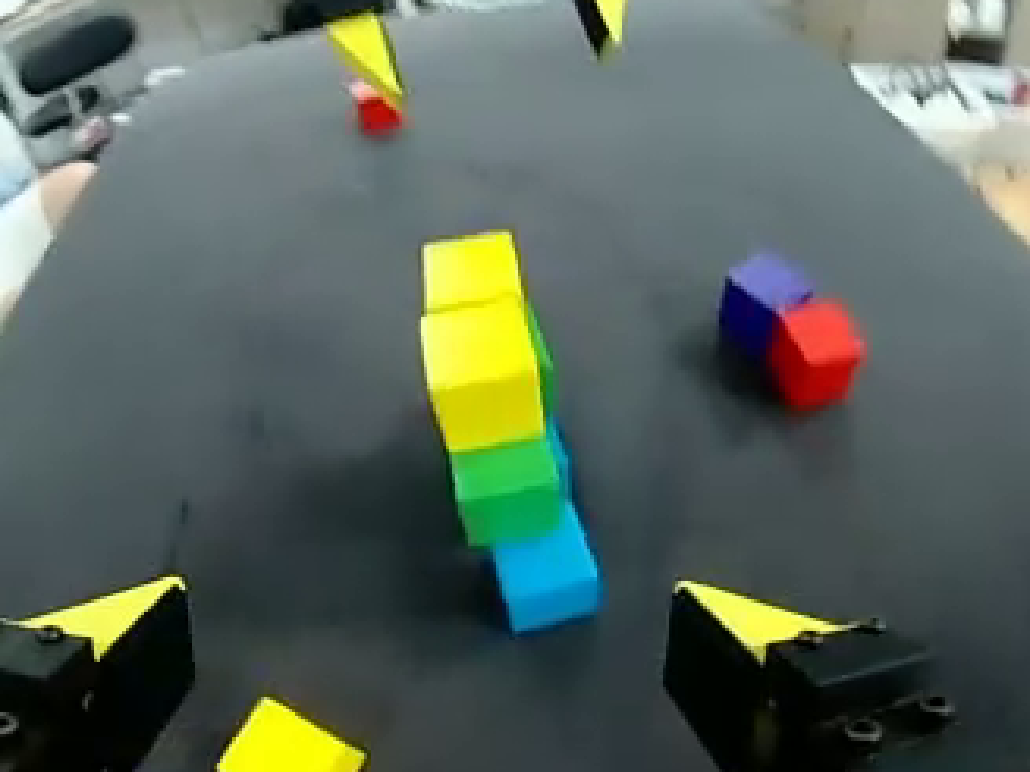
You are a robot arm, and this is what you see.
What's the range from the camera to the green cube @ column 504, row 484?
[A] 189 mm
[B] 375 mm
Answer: [A]
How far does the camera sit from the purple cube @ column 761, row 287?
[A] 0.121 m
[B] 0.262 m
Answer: [B]
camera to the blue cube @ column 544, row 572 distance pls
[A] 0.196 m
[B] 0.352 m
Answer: [A]
